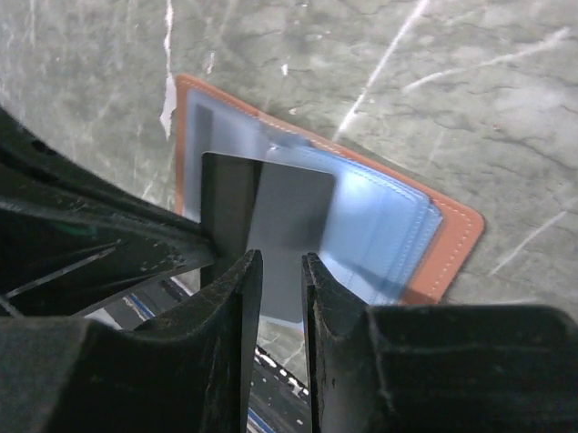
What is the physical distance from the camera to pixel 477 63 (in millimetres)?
107

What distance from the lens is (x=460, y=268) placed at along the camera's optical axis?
130mm

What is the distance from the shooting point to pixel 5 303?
0.452 ft

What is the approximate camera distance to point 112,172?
0.286 metres

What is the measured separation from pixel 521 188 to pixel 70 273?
173 mm

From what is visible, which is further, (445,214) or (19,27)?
(19,27)

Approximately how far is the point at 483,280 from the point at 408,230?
0.031 metres

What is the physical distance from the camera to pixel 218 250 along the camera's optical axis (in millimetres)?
166

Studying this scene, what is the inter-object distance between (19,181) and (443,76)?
15.0cm

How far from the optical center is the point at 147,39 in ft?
0.677

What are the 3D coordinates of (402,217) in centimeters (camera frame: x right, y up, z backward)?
(4.3, 0.0, -13.4)

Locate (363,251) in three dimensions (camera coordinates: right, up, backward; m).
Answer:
(0.031, -0.014, -0.146)

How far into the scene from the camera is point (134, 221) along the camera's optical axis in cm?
14.4

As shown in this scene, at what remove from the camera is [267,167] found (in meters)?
0.146

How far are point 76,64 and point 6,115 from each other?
0.527 ft

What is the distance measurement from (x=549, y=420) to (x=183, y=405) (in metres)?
0.047

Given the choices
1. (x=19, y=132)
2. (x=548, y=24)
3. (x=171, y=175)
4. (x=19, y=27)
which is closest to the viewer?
(x=548, y=24)

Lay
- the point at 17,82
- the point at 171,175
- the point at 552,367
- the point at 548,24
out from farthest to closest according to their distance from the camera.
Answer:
the point at 17,82
the point at 171,175
the point at 548,24
the point at 552,367

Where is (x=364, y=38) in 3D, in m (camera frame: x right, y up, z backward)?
(0.027, 0.064, -0.127)

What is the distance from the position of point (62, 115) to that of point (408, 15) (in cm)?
31.1

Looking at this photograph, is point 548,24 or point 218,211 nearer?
point 548,24

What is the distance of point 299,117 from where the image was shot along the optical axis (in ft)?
0.508
